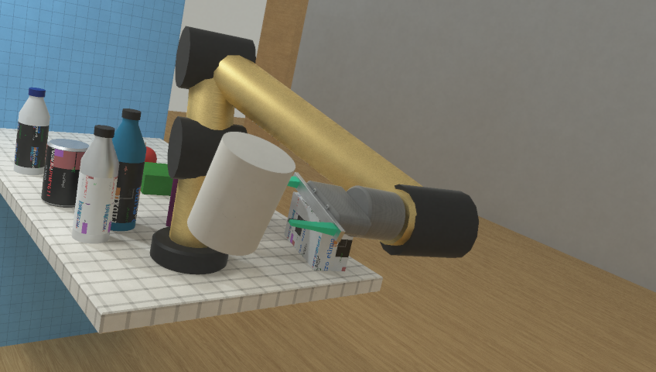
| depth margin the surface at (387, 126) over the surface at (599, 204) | 1.31 meters |
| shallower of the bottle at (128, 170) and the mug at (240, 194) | the mug |
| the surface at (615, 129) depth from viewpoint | 3.73 meters |
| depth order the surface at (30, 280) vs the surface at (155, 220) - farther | the surface at (30, 280) |
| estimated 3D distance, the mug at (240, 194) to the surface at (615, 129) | 3.66 meters |
